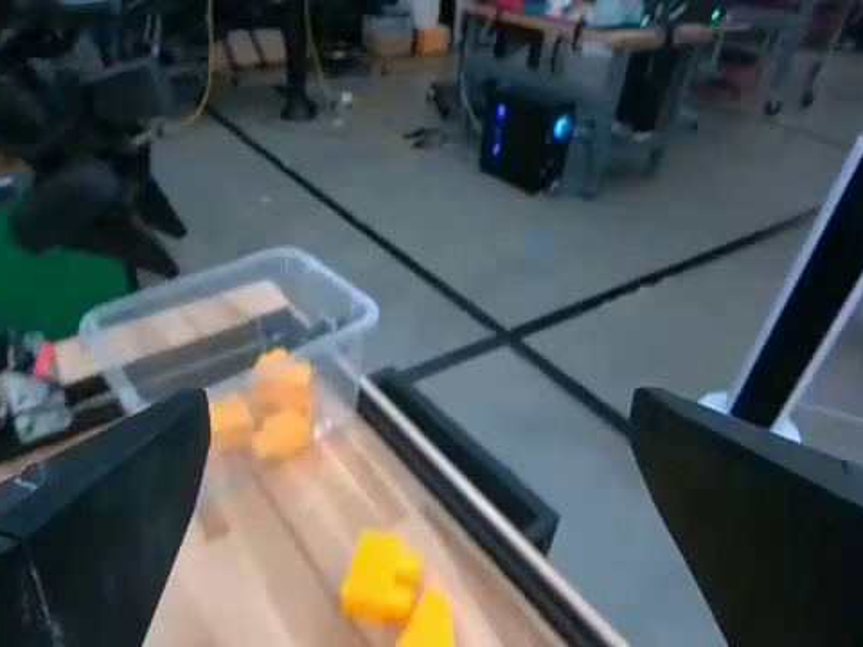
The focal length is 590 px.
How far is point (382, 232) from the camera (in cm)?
290.1
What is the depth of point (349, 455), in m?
0.630
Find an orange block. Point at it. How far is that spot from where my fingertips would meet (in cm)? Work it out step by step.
Where the fingertips would meet: at (436, 419), depth ≈ 10.9 cm
Orange block: at (383, 577), depth ≈ 48.5 cm
Ahead = object depth - fingertip depth = 48.5 - 10.9 = 37.6 cm
Right of the fingertips ≈ -0.7 cm
Down from the fingertips ≈ 19.7 cm
Total distance = sqrt(ahead^2 + right^2 + down^2) = sqrt(37.6^2 + (-0.7)^2 + 19.7^2) = 42.5 cm
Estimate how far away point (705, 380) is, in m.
2.040
